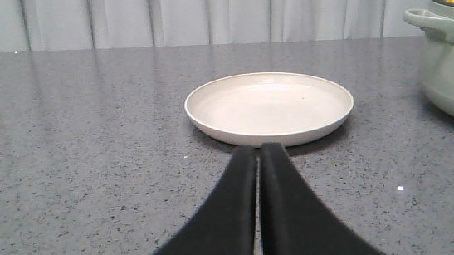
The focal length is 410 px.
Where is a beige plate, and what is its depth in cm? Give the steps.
Pixel: (253, 109)
Endpoints: (186, 111), (352, 107)
Span in the image = √((352 - 186)² + (111 - 107)²) = 166 px
Real span ≈ 18.7 cm
Distance = focal length × real span / span in the image = 410 × 18.7 / 166 = 46.2 cm
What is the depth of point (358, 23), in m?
0.884
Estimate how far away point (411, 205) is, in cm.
33.3
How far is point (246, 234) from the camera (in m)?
0.074
